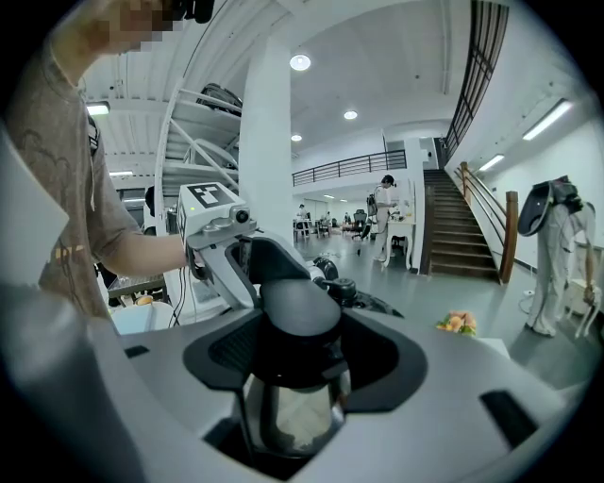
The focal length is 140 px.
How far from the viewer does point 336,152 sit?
6.23m

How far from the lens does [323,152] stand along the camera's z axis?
259.73 inches

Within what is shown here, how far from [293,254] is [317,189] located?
728.9cm

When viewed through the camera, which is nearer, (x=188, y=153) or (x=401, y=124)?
(x=188, y=153)

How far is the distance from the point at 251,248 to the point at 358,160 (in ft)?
23.32

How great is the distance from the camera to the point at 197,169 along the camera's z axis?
2.177 feet

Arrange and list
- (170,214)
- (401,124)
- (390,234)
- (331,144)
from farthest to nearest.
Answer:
(331,144), (401,124), (390,234), (170,214)

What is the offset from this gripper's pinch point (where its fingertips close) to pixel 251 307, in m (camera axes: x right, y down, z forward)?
(-0.033, 0.002, -0.004)

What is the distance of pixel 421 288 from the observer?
140.1 cm

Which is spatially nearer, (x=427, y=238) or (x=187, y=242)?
(x=187, y=242)

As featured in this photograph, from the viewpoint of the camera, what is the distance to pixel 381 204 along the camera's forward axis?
228.2 centimetres

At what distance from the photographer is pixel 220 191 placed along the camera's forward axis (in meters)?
0.19

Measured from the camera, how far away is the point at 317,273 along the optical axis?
113.7 cm

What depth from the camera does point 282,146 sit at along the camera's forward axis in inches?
30.47

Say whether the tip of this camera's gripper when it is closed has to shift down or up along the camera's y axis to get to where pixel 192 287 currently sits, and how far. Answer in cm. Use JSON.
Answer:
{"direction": "down", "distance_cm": 25.6}

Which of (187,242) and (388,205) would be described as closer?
(187,242)

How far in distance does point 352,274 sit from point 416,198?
1.51 metres

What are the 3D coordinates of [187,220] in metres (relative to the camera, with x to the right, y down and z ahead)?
(-0.125, -0.020, 0.130)

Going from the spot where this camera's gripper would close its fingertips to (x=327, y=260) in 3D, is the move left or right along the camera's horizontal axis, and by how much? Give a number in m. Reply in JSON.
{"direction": "right", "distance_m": 0.275}

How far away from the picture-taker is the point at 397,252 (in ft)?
9.81

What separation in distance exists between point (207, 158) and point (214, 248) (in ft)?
2.72

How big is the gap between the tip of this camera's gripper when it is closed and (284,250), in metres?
0.08

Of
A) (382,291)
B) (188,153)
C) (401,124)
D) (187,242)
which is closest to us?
(187,242)

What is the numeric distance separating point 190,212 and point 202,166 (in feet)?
2.66

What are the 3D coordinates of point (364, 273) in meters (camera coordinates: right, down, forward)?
(0.979, 0.549, 2.087)

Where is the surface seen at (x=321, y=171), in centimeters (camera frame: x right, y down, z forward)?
(96.2, -337.8, 673.3)

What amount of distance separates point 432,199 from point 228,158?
96.38 inches
